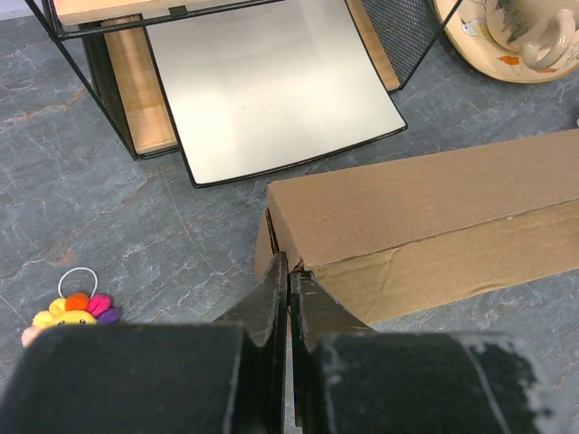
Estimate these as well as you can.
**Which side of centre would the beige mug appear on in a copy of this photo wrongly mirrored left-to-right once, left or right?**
left

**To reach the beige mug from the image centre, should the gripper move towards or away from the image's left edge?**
away from

